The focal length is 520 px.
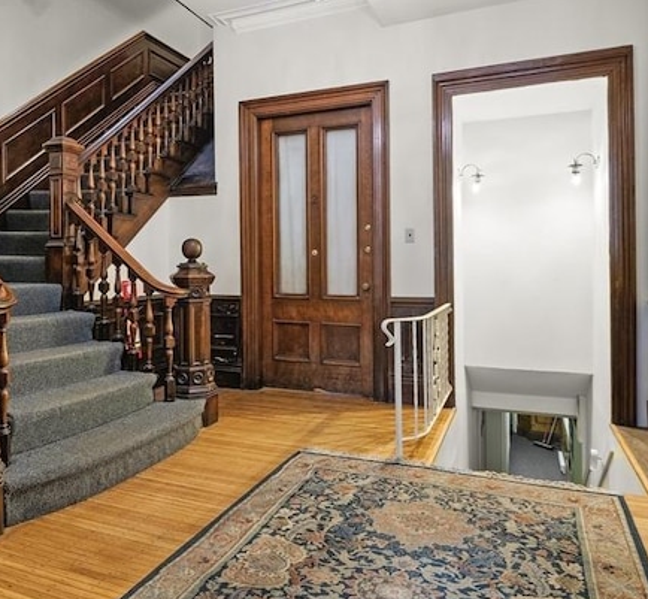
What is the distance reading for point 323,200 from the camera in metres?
4.26

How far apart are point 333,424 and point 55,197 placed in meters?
2.44

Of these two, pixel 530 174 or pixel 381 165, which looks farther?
pixel 530 174

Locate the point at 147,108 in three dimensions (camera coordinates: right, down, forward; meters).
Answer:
(-1.57, -1.71, 4.58)

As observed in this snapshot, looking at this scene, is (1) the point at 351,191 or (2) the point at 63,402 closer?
(2) the point at 63,402

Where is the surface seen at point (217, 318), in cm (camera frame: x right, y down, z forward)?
(-93, 16, 463)

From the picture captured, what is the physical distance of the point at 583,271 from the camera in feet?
16.4

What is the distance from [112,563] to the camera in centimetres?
199

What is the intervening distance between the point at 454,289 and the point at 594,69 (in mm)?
1773

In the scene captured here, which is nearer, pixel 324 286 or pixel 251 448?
pixel 251 448

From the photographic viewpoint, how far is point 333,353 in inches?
170

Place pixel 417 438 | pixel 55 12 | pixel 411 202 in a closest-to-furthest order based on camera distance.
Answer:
pixel 417 438, pixel 411 202, pixel 55 12

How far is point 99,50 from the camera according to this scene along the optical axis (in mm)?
5482

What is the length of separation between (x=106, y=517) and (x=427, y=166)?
9.77 ft

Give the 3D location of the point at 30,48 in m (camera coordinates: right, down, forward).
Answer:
(-2.73, -2.35, 4.77)

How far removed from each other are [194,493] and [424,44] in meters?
3.38

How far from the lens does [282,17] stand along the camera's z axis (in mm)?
4185

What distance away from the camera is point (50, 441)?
2.63m

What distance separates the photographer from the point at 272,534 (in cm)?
215

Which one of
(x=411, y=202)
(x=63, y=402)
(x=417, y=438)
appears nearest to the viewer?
(x=63, y=402)

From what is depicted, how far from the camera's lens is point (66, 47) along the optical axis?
16.8 feet

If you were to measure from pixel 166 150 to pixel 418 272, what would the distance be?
2598 mm

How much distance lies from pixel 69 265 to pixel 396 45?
113 inches
